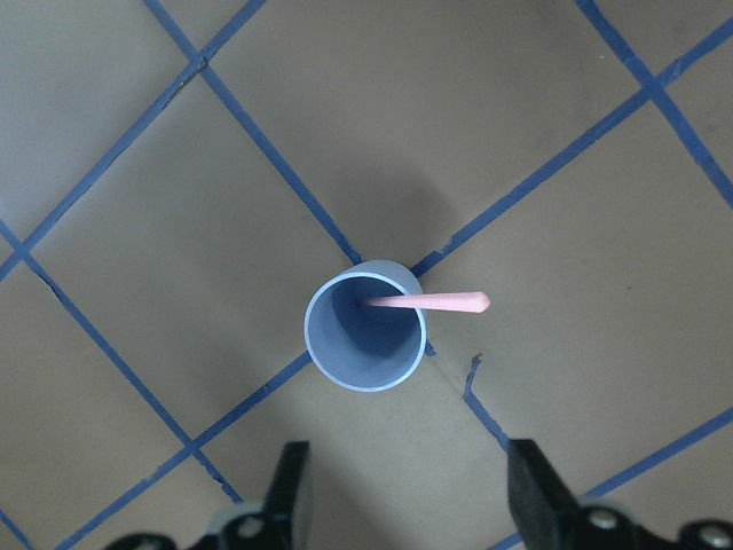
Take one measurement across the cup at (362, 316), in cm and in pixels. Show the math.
Physical size ~ 8.2 cm
Edges: (355, 265), (374, 391)
Size in the image = sqrt((374 - 355)**2 + (391 - 265)**2) = 127 px
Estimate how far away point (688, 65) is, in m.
0.362
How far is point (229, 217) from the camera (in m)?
0.443
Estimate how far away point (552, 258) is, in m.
0.405
